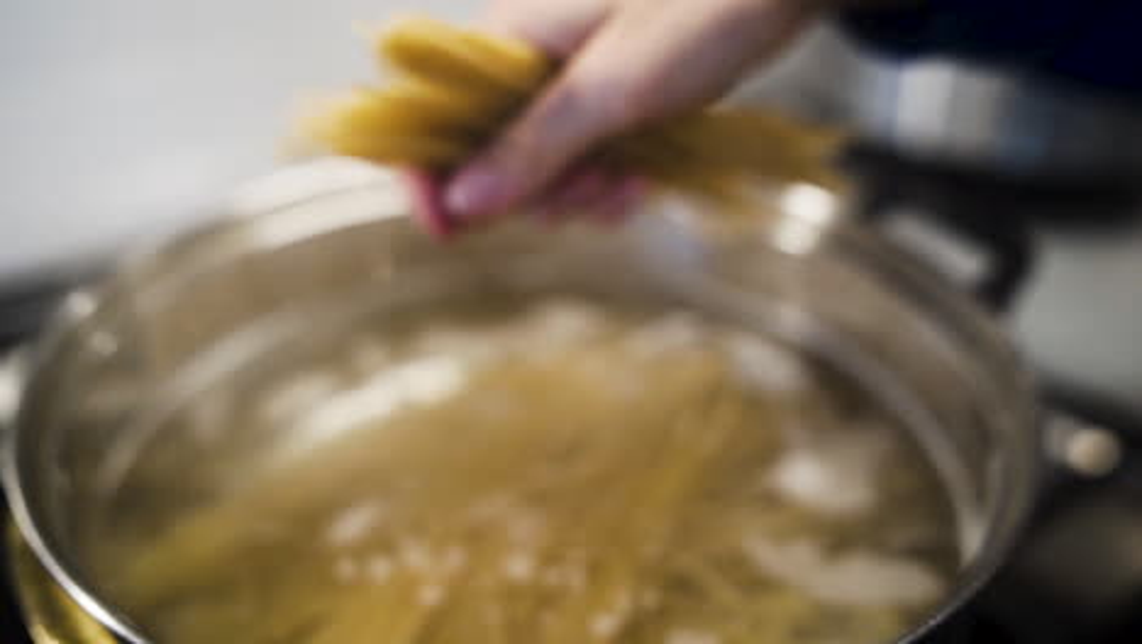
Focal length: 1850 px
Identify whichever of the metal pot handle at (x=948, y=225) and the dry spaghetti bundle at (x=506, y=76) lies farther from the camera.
The metal pot handle
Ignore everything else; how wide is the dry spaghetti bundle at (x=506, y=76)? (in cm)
About 3.8 centimetres
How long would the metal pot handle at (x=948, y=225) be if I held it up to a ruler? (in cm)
About 9.6 centimetres
